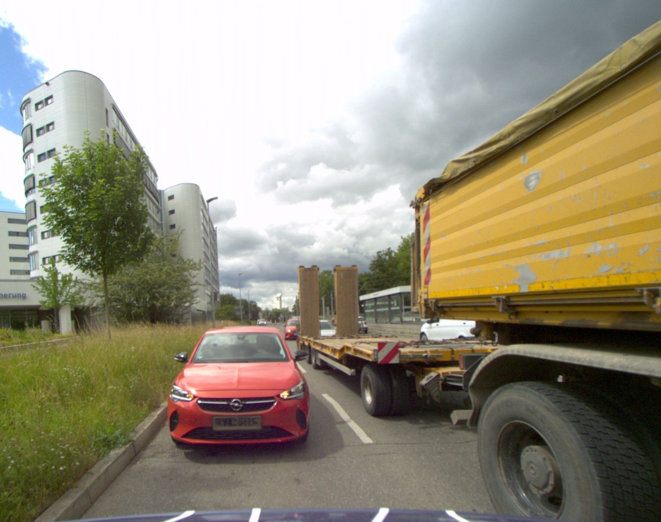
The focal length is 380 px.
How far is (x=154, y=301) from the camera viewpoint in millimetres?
18013

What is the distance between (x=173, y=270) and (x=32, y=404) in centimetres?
1481

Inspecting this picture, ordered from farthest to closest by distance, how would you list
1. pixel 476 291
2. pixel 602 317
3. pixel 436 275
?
pixel 436 275, pixel 476 291, pixel 602 317

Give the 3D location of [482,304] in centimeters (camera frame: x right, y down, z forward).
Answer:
(99, 32, 279)

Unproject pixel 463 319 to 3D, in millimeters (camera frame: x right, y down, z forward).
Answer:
(952, 453, 3007)

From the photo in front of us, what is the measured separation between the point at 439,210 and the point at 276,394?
244 centimetres

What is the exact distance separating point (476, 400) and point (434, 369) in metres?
2.33

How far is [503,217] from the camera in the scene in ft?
8.74

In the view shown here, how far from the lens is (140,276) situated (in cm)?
1768

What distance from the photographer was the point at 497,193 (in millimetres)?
2715

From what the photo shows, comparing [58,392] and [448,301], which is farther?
[58,392]

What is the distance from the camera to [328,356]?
834cm

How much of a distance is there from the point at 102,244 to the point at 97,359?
5471 millimetres

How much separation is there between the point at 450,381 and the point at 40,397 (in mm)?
5997

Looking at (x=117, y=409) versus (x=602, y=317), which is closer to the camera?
(x=602, y=317)

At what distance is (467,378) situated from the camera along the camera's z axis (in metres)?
3.14

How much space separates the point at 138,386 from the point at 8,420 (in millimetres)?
2323

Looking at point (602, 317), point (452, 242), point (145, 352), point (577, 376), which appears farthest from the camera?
point (145, 352)

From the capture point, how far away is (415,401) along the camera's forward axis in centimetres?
582

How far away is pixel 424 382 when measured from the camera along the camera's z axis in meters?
5.44

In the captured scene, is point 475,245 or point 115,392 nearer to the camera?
point 475,245

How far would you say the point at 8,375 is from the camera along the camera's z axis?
5517mm

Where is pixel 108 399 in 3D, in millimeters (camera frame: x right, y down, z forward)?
(-3082, 1892, 4573)
